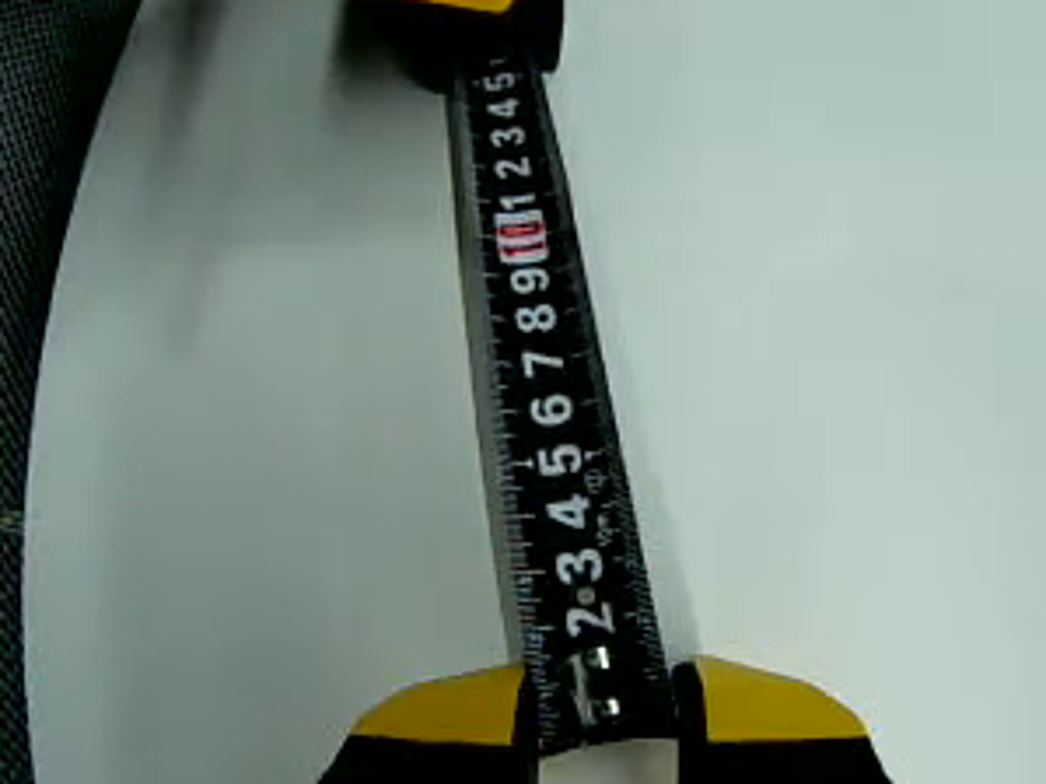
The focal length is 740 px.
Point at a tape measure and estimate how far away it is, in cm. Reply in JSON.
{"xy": [568, 530], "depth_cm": 11.5}
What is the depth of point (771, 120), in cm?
18.5
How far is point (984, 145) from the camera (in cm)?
17.9
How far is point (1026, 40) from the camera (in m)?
0.198
